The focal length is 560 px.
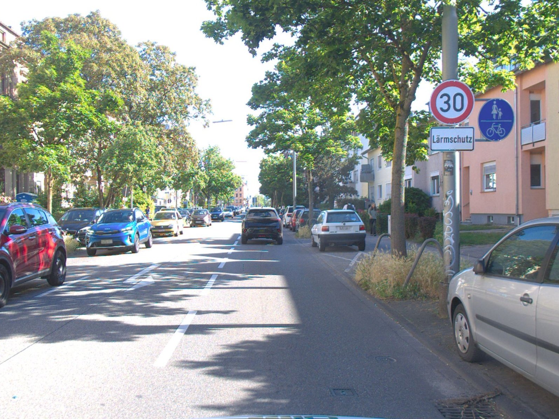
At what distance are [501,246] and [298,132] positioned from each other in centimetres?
2491

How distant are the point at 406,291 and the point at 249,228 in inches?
560

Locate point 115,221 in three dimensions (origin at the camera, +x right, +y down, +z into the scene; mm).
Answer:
(-5939, 422, 20227)

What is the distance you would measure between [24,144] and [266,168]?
57.7 metres

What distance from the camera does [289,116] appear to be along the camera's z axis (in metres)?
27.3

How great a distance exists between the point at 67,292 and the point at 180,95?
3345 cm

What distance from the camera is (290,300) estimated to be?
30.9 feet

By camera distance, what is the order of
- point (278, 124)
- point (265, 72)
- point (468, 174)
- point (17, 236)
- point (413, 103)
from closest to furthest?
1. point (17, 236)
2. point (413, 103)
3. point (265, 72)
4. point (278, 124)
5. point (468, 174)

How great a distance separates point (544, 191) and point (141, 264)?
74.4ft

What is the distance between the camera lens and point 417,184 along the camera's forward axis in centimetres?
4598

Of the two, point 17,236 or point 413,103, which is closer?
point 17,236

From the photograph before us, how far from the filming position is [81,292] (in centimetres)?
995

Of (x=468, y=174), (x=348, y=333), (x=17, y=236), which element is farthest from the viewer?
(x=468, y=174)

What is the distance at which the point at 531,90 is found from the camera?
29.6 m

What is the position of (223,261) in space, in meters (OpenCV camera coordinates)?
(-1.59, 1.40, 15.83)

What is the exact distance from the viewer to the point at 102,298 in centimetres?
927

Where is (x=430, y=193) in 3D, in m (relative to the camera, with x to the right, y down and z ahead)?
(11.97, -1.20, 45.11)

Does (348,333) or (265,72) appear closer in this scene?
(348,333)

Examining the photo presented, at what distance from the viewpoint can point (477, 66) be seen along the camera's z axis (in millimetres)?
13634

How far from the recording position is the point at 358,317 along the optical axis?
26.6 ft

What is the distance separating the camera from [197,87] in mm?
44366

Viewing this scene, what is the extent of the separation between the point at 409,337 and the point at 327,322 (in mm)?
1272

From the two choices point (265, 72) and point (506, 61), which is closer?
point (506, 61)
